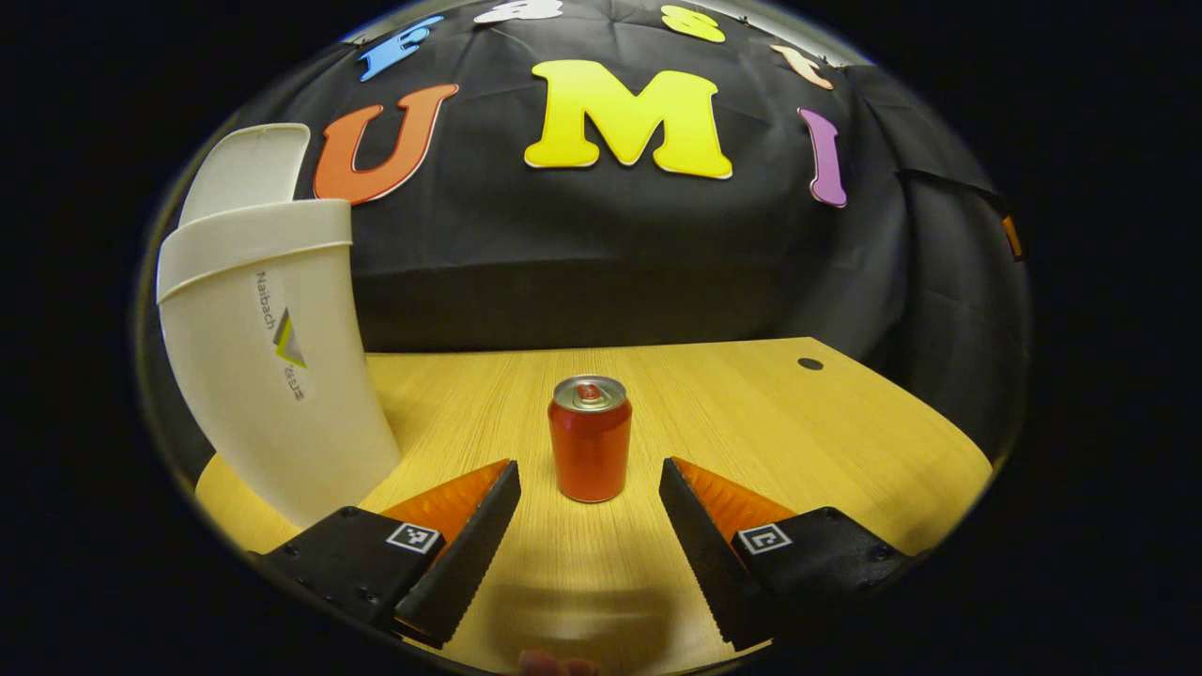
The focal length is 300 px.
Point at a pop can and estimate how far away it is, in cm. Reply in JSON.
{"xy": [589, 438], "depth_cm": 19.3}
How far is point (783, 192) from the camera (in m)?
0.42
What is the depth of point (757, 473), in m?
0.24
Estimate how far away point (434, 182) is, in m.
0.36
